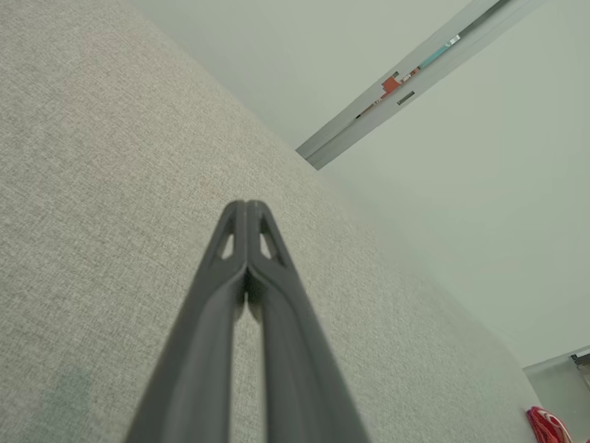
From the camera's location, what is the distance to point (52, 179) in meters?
0.174

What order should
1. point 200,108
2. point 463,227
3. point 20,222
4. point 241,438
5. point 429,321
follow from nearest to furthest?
1. point 20,222
2. point 241,438
3. point 200,108
4. point 429,321
5. point 463,227

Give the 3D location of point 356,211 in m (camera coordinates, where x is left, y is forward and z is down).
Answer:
(-0.079, 0.494, -0.015)

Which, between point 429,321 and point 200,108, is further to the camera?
point 429,321

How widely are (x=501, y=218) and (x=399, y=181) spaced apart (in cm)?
25.6

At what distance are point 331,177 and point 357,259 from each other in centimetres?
46.4

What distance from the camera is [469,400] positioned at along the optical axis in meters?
0.422

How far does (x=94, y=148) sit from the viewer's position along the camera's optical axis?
0.205 meters

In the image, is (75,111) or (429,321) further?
(429,321)

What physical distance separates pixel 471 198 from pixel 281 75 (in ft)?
1.640

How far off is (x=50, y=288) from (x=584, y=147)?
948mm

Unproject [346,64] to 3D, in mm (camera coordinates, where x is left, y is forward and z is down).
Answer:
(-96, 685, -296)

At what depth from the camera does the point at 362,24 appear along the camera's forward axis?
643 mm

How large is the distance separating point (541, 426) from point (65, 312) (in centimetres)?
62.1

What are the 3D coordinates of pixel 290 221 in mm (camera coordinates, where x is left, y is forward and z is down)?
(4, 333, -1)

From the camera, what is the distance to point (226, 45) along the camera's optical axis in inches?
25.93

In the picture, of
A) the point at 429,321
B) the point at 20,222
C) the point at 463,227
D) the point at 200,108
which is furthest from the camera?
the point at 463,227

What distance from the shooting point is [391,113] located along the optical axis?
74.9 centimetres

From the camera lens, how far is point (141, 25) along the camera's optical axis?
34.7 cm

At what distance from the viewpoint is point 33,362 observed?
134 mm

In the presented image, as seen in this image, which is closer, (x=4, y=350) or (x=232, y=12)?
(x=4, y=350)

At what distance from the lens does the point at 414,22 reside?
0.643 m

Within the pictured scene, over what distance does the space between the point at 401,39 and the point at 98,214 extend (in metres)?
0.645
